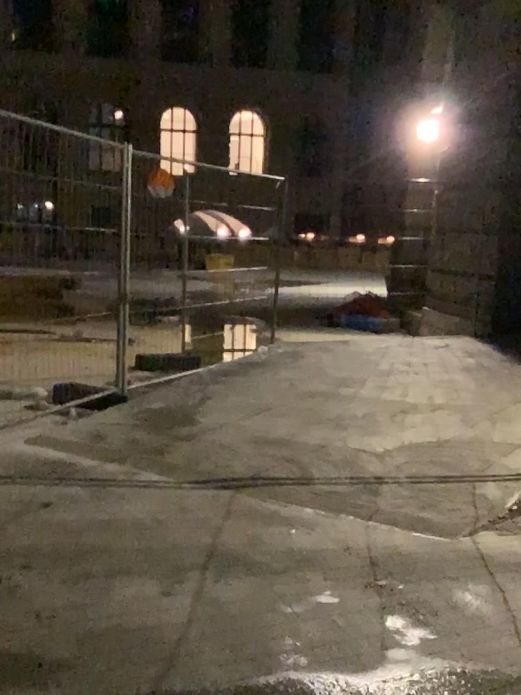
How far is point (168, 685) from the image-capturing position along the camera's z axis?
3166mm

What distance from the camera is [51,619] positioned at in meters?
3.64

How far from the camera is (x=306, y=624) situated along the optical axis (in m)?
3.77

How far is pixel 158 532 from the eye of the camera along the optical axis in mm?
4758

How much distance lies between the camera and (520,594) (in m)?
4.30
